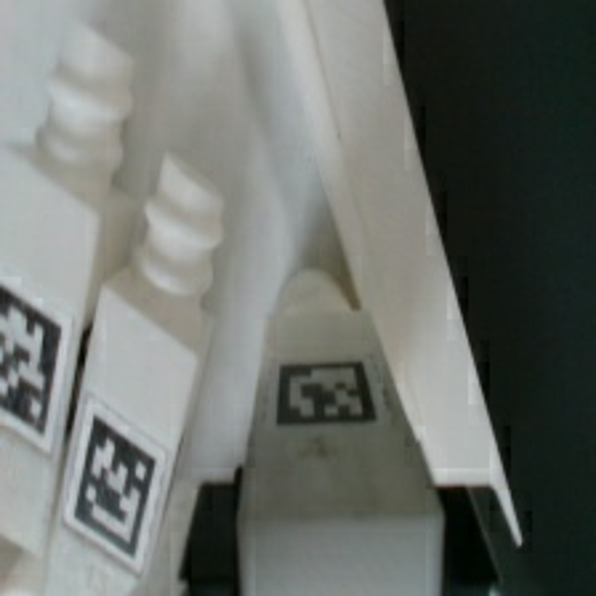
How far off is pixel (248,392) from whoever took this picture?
It's 16.1cm away.
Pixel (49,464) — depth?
Estimated at 12.9cm.
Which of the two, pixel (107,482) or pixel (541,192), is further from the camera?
Pixel (541,192) is further away.
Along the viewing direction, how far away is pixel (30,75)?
The depth is 14.0cm.
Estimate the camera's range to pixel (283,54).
About 14.9cm from the camera.
